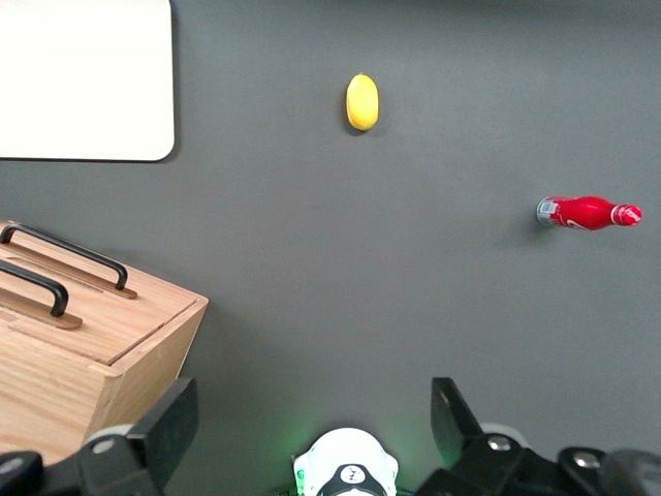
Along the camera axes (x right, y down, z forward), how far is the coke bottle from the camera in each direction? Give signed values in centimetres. (36.0, -4.8, 56.0)
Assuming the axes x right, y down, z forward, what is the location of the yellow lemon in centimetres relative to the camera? (4.2, -22.3, 60.1)
